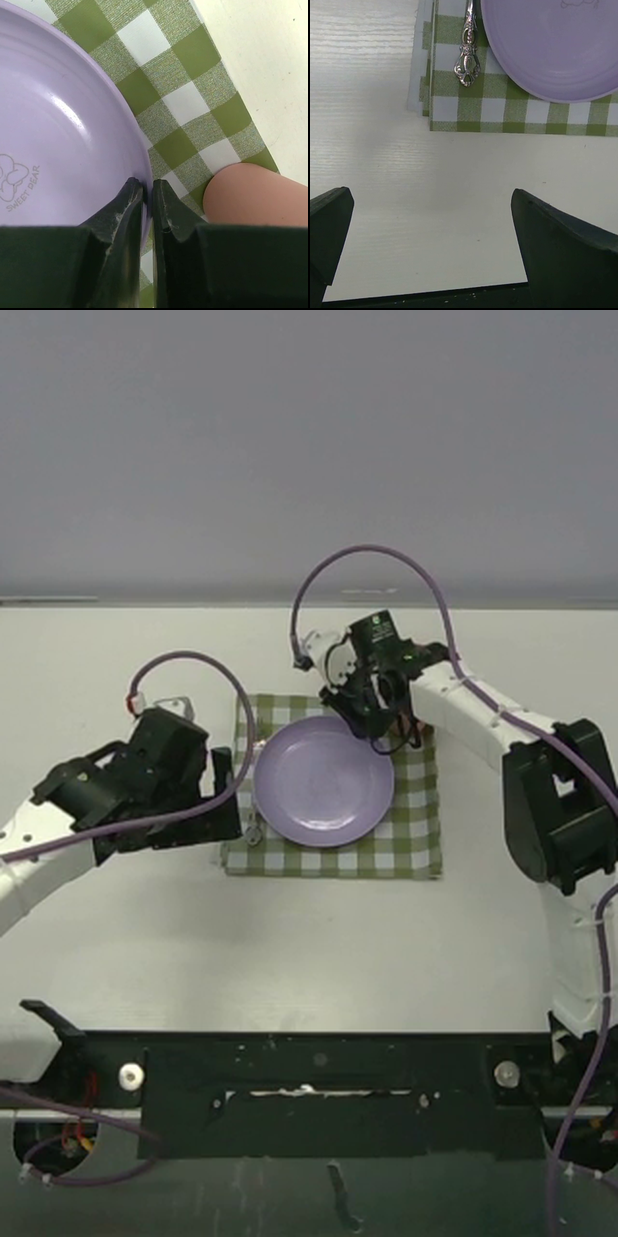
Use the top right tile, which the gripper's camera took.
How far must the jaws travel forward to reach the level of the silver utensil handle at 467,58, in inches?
Around 6 in
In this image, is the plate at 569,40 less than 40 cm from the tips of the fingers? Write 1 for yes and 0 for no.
1
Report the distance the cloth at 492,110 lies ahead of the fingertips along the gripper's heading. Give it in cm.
Around 14 cm
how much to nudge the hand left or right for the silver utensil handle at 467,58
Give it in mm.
Right: 30 mm
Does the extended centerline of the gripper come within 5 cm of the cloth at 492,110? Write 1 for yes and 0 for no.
0
